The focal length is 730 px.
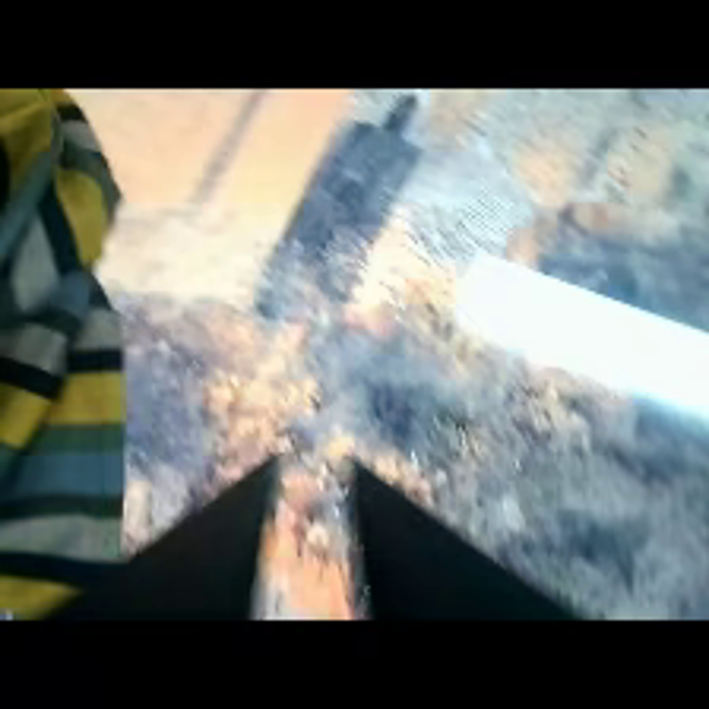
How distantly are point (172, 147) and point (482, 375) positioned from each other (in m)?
0.229

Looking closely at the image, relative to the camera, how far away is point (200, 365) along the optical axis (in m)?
0.406

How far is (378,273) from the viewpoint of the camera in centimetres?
40.1

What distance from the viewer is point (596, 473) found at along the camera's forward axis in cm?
36.2

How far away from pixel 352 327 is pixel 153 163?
0.162 metres

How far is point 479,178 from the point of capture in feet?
1.325

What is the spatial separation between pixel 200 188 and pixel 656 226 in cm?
25.3

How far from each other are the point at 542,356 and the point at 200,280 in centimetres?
19.3

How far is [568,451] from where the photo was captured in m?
0.366

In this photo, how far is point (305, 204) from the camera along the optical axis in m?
0.417

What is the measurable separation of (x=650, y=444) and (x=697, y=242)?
0.359ft

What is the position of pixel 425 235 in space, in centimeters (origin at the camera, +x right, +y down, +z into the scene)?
(6.5, -8.7, 40.2)

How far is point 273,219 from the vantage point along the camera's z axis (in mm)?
418

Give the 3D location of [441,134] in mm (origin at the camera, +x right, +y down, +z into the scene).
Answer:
(76, -147, 413)

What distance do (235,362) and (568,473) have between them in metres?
0.184

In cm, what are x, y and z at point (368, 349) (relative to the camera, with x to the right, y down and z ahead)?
(3.3, -2.3, 39.3)

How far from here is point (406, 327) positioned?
392mm

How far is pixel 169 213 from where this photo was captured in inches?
16.91
